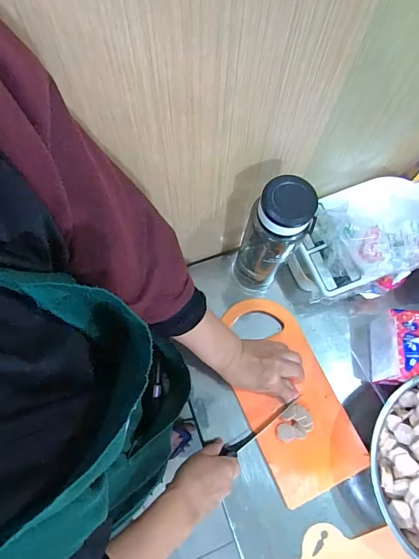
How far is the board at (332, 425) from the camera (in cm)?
54.9
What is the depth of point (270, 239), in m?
0.476
